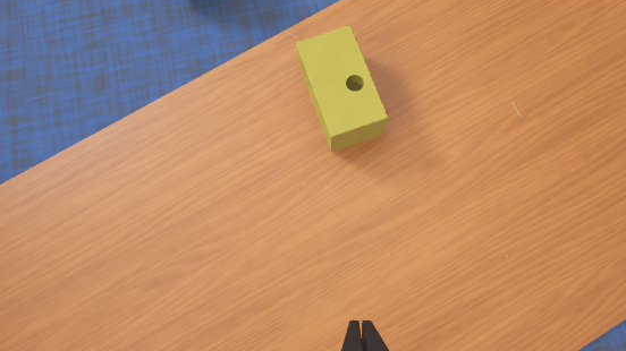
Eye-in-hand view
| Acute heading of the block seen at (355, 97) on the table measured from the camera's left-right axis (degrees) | 71 deg |
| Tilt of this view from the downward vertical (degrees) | 14 deg |
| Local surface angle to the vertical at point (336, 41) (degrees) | 90 deg |
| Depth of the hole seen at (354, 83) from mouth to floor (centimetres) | 1cm |
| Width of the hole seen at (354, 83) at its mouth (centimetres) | 1cm |
